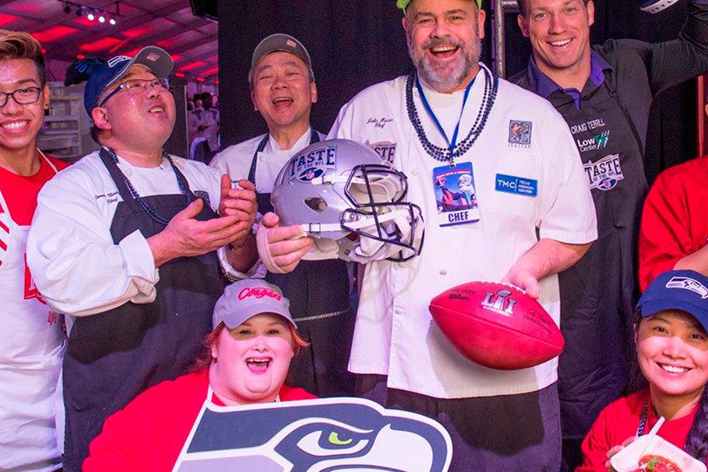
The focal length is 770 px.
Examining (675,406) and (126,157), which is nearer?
(675,406)

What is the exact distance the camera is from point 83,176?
2.41 m

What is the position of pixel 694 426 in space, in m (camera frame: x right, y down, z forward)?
(0.87, 0.48, 1.95)

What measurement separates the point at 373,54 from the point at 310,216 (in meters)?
2.72

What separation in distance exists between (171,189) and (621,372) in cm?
188

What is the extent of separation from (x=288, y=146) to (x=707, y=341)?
1.77 m

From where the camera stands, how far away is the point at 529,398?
7.69ft

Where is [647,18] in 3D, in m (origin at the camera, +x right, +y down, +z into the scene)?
(1.73, -1.28, 4.42)

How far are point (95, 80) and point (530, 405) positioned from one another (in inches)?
68.9

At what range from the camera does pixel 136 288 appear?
2264 mm

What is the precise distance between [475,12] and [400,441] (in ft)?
4.52

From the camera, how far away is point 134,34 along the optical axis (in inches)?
836

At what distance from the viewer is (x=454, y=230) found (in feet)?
7.62

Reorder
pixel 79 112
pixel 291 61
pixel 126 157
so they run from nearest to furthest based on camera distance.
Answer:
pixel 126 157
pixel 291 61
pixel 79 112

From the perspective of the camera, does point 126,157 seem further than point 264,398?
Yes

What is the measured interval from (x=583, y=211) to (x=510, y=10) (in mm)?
1717

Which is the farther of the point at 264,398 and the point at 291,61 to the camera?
the point at 291,61

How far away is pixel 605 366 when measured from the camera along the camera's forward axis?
9.91ft

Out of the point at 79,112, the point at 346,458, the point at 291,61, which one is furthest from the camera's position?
the point at 79,112

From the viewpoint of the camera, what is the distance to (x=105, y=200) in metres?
2.40

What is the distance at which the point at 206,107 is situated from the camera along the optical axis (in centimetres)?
1467

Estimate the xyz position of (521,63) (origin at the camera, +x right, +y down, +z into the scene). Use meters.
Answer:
(1.01, -1.04, 4.54)

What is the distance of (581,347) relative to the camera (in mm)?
2966
